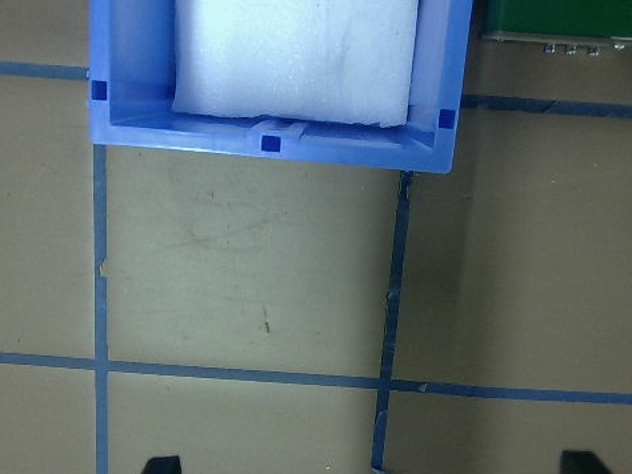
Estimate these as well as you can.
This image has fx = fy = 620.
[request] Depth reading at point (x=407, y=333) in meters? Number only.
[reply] 0.503
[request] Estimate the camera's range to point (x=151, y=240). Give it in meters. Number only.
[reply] 0.487
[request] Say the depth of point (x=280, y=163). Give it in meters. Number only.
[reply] 0.472
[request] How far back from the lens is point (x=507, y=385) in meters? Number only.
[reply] 0.513
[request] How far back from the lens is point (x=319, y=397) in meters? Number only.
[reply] 0.517
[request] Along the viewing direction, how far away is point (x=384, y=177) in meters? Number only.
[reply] 0.474
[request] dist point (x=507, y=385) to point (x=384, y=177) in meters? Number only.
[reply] 0.205
